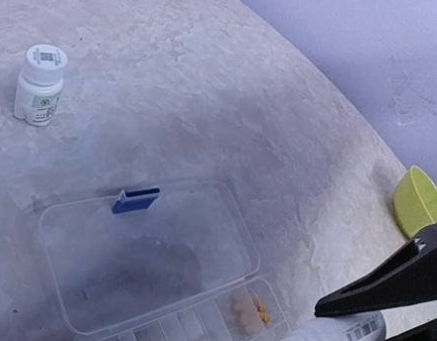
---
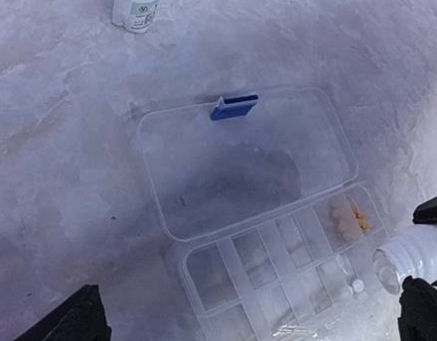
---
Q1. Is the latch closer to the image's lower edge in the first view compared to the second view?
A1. yes

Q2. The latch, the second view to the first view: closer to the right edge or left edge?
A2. left edge

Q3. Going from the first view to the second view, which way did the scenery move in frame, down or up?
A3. up

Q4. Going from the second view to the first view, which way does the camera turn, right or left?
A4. right

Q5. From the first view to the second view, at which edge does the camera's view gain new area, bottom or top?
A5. bottom

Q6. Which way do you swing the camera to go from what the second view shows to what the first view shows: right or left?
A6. right

